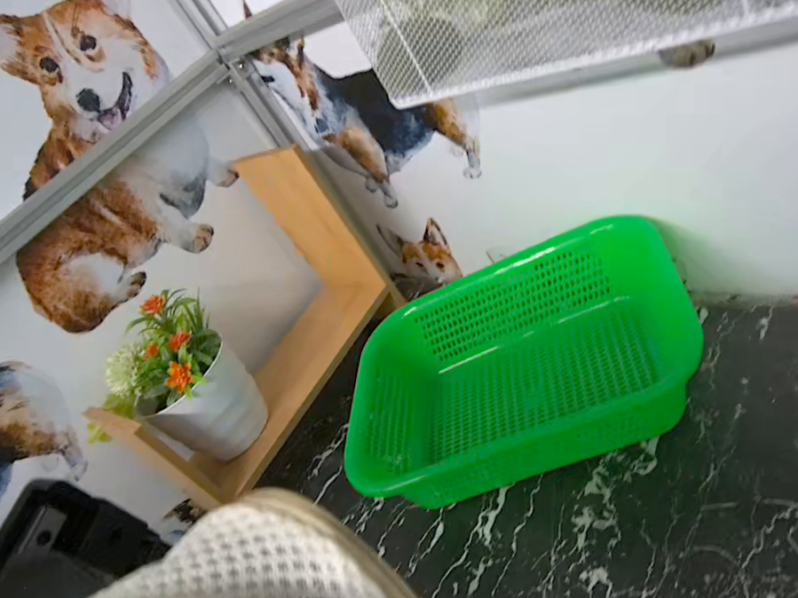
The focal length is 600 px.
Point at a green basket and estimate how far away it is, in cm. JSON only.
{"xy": [533, 365], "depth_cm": 73.2}
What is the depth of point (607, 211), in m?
0.71
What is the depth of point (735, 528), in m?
0.50
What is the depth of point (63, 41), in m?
0.72
